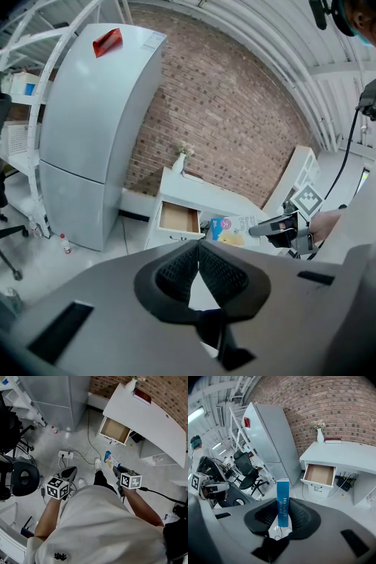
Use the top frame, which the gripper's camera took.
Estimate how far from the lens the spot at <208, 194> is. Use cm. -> approximately 103.1 cm
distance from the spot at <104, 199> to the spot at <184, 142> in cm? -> approximately 87.2 cm
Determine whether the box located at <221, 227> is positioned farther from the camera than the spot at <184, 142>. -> no
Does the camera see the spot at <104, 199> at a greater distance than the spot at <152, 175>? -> no
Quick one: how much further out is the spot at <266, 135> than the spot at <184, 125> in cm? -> approximately 19.8 cm
